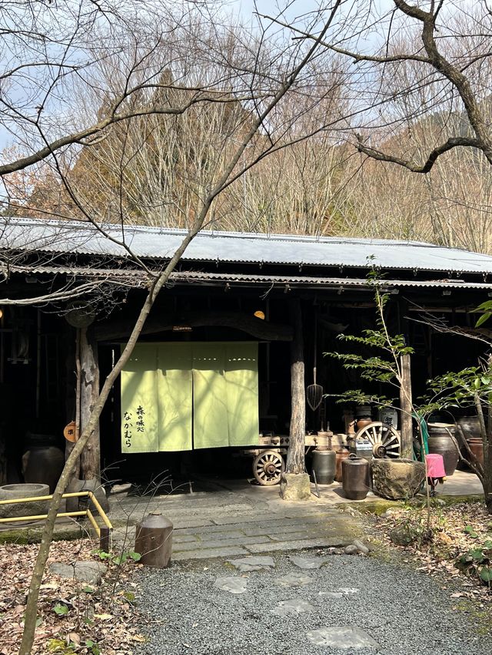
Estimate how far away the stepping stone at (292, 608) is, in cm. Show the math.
Edges: (271, 610), (313, 608)
True span ~ 35.5 cm
Span in pixels = sqrt((313 - 271)**2 + (610 - 608)**2) = 42 px
Focal length ~ 570 px
Distance from the camera = focal length * true span / span in pixels = 570 * 35.5 / 42 = 481.8 cm
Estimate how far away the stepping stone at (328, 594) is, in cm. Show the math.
Edges: (318, 593), (342, 595)
True span ~ 22.3 cm
Span in pixels = sqrt((342 - 318)**2 + (595 - 593)**2) = 24 px
Distance from the camera = focal length * true span / span in pixels = 570 * 22.3 / 24 = 529.6 cm
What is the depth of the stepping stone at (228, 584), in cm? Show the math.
Edges: (214, 584), (246, 584)
True span ~ 30.4 cm
Span in pixels = 246 - 214 = 32 px
Distance from the camera = focal length * true span / span in pixels = 570 * 30.4 / 32 = 541.5 cm
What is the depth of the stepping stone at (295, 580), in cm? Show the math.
Edges: (274, 580), (313, 580)
True span ~ 36.8 cm
Span in pixels = 313 - 274 = 39 px
Distance from the camera = focal length * true span / span in pixels = 570 * 36.8 / 39 = 537.8 cm
